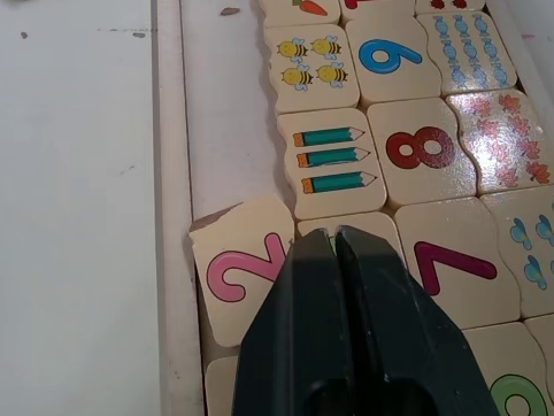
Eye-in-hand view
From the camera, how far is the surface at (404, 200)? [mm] 127 millimetres
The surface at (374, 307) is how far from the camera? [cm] 6.9 centimetres
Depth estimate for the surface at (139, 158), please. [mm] 136 millimetres
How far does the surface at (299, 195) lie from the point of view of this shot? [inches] 5.0 inches
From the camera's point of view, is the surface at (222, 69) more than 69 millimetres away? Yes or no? yes
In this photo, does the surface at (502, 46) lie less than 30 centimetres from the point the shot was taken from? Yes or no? yes
